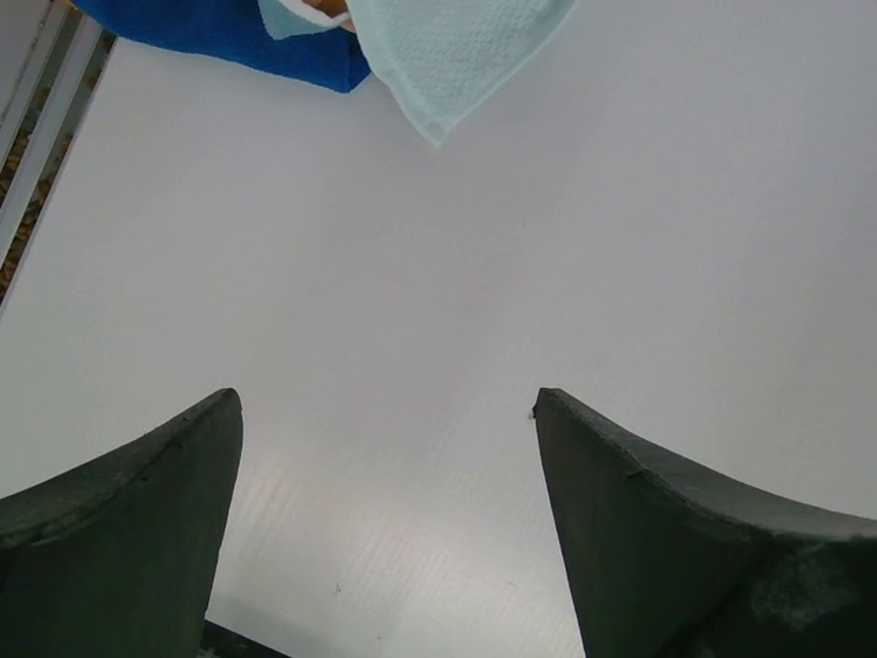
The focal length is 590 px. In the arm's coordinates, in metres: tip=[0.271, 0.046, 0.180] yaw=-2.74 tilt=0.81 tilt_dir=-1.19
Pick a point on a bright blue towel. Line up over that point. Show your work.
Bright blue towel: pixel (224, 28)
Spot straight below the gripper: (385, 342)
Offset right in the picture: about -0.077 m
Offset up in the picture: about 0.156 m
Picture right, in the arm's axes = (cos(yaw), sin(yaw)) = (cos(-2.74), sin(-2.74)) = (-0.920, -0.391)
Picture up, in the arm's axes = (-sin(yaw), cos(yaw)) = (0.391, -0.920)
Move = offset right * picture right + offset up * picture up = -0.077 * (-0.920, -0.391) + 0.156 * (0.391, -0.920) = (0.132, -0.113) m
Target = tip + move = (0.271, 0.046) + (0.132, -0.113) = (0.403, -0.067) m
Distance to move = sqrt(0.132^2 + (-0.113)^2) = 0.174 m
Lined up before the move (within 0.02 m)? 0.174 >= 0.02, so no
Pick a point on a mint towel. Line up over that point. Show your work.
Mint towel: pixel (456, 55)
Spot straight below the gripper: (385, 342)
Offset right in the picture: about 0.037 m
Offset up in the picture: about 0.148 m
Picture right, in the arm's axes = (cos(yaw), sin(yaw)) = (cos(-2.74), sin(-2.74)) = (-0.920, -0.391)
Picture up, in the arm's axes = (-sin(yaw), cos(yaw)) = (0.391, -0.920)
Move = offset right * picture right + offset up * picture up = 0.037 * (-0.920, -0.391) + 0.148 * (0.391, -0.920) = (0.024, -0.151) m
Target = tip + move = (0.271, 0.046) + (0.024, -0.151) = (0.295, -0.105) m
Distance to move = sqrt(0.024^2 + (-0.151)^2) = 0.153 m
Lined up before the move (within 0.02 m)? 0.153 >= 0.02, so no
